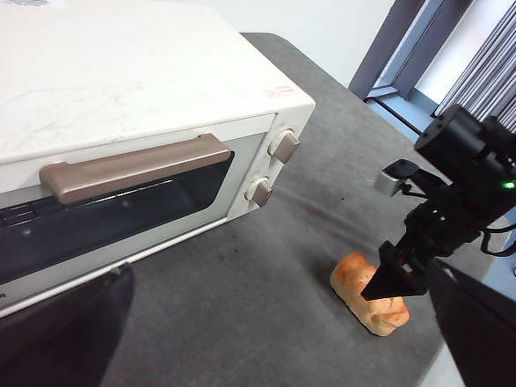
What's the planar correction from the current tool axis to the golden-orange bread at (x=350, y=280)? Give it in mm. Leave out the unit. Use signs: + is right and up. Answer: +84, -226
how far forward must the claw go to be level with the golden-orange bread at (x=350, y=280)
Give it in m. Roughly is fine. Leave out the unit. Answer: 0.32
